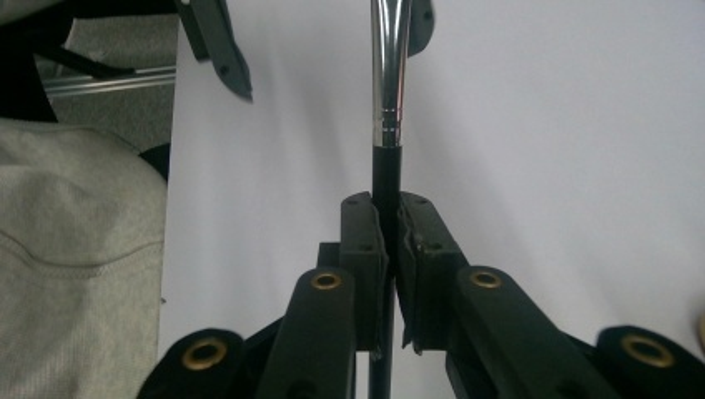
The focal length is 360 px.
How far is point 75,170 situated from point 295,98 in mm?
194

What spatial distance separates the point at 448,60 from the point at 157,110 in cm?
117.1

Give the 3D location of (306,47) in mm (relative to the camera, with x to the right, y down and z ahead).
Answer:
(-39, -133, 315)

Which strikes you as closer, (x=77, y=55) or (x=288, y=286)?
(x=288, y=286)

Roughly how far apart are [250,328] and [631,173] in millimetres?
272

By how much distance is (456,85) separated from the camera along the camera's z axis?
29.4 cm

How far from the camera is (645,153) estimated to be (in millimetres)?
261

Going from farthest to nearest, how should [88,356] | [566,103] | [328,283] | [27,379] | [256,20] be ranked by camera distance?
[256,20], [566,103], [88,356], [27,379], [328,283]

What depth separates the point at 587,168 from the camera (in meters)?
0.254

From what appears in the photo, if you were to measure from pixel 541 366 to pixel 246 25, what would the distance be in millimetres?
355

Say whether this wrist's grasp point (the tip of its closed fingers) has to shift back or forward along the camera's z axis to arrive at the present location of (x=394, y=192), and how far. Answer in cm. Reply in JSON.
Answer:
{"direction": "back", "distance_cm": 2.3}

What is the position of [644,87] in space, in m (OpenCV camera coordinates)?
(0.241, -0.092, 0.296)

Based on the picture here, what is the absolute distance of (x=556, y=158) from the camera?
25.8cm

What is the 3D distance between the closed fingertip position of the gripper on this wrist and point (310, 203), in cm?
12.9

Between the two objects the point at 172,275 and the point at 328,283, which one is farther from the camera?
the point at 172,275

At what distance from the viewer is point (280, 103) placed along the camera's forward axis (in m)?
0.281

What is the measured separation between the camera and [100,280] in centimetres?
23.9

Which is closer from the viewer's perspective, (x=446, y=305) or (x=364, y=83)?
(x=446, y=305)

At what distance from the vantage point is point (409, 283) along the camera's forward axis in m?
0.080

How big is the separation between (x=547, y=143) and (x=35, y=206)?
1.176 ft

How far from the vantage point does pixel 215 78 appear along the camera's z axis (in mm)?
296

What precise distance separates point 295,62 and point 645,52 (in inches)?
12.17

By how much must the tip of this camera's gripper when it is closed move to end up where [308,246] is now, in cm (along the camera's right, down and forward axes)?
(-3.5, 2.3, 10.9)

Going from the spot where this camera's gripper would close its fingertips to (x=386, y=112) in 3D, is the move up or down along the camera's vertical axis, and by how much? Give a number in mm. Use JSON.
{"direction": "up", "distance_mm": 26}

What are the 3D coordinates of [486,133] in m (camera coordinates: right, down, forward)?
(0.100, -0.049, 0.268)

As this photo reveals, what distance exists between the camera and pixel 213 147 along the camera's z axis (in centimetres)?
26.1

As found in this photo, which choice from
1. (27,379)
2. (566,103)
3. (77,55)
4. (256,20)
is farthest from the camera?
(77,55)
